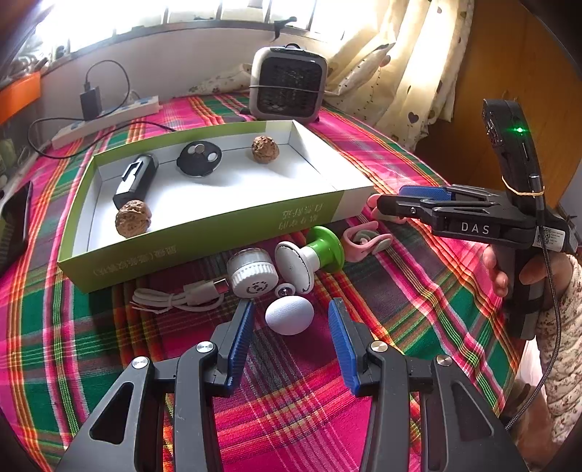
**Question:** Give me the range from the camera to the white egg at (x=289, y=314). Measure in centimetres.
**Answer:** 11 cm

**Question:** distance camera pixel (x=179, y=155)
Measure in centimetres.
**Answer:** 21 cm

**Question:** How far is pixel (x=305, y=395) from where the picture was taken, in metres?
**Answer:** 0.10 m

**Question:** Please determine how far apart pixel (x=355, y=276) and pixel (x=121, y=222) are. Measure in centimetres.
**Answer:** 17 cm

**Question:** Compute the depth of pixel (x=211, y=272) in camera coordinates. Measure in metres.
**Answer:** 0.14 m

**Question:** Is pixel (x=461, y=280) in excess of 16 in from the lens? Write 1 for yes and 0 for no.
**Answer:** 0

